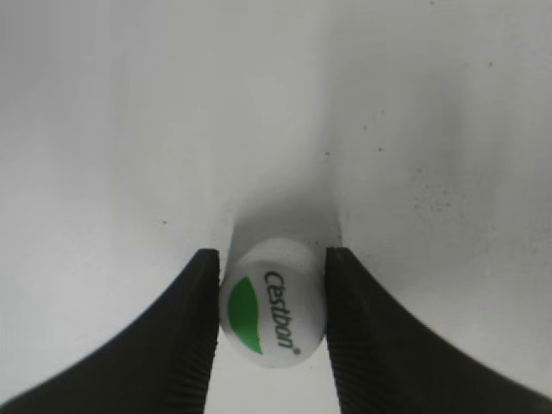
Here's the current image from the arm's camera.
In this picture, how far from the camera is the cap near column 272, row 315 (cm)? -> I'd estimate 11.0 cm.
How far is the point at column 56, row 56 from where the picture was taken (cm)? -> 11.8 cm or so.
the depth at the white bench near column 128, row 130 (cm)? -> The white bench near column 128, row 130 sits about 11.9 cm away.
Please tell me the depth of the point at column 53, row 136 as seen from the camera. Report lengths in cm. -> Its depth is about 12.3 cm.
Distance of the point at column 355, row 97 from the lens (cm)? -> It's about 10.6 cm away.
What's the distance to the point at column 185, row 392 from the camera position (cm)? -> 7.5 cm or so.
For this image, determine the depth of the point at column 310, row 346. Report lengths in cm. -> Roughly 11.0 cm.
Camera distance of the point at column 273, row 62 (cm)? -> Depth: 10.8 cm.
